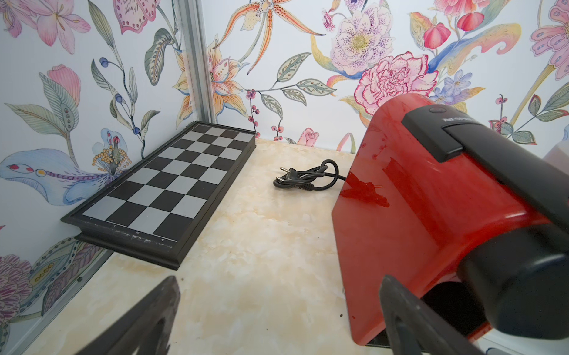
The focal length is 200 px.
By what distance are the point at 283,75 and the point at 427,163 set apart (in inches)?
15.65

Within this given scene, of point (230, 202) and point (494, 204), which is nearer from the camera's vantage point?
point (494, 204)

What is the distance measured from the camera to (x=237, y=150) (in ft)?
1.376

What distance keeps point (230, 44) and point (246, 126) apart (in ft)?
0.614

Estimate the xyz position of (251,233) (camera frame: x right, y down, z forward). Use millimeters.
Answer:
(-52, 80, 315)

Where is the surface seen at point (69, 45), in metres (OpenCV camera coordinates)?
(-0.268, -0.154, 0.244)

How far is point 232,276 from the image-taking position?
263mm

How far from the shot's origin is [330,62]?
0.441 metres

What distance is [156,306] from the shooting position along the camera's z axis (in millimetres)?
77

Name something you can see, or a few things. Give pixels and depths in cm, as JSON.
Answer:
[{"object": "red machine", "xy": [417, 215], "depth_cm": 15.5}]

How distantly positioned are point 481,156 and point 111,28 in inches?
17.77

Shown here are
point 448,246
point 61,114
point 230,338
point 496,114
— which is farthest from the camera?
point 496,114

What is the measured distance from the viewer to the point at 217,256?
0.282m

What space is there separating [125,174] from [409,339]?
409 millimetres

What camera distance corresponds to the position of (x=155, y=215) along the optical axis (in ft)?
0.916

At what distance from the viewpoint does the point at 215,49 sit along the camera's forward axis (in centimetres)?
46.7

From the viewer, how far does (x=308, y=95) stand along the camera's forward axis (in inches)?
19.22

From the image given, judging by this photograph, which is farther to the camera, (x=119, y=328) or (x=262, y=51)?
(x=262, y=51)
